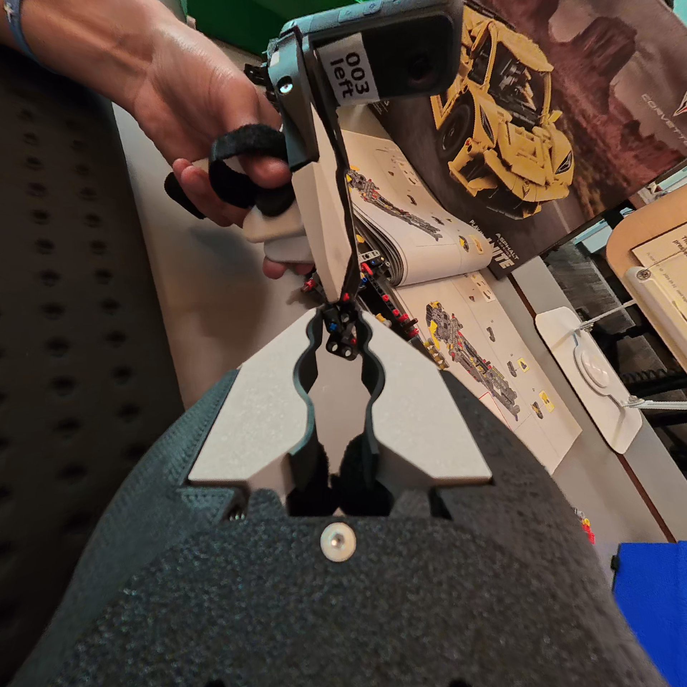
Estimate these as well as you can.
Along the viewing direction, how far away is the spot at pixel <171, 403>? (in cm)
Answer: About 16.6 centimetres
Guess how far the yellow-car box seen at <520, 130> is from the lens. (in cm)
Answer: About 37.1 centimetres
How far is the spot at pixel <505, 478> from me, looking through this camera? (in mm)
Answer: About 63 millimetres
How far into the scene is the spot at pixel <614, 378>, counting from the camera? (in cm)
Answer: About 49.5 centimetres
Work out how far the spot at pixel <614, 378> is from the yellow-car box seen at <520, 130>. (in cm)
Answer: About 42.8 centimetres
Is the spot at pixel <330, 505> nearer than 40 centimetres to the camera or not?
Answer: Yes
